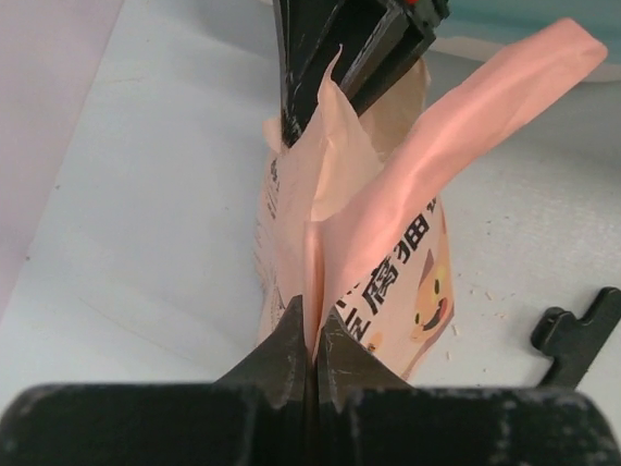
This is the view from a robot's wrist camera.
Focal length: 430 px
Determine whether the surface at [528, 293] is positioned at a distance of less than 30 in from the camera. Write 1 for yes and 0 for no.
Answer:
1
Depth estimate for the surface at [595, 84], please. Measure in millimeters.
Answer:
334
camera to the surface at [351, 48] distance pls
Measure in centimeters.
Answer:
18.8
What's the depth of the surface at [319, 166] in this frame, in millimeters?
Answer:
138
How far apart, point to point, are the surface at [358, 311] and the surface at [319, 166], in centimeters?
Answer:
6.3
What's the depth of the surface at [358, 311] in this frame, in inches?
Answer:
6.6
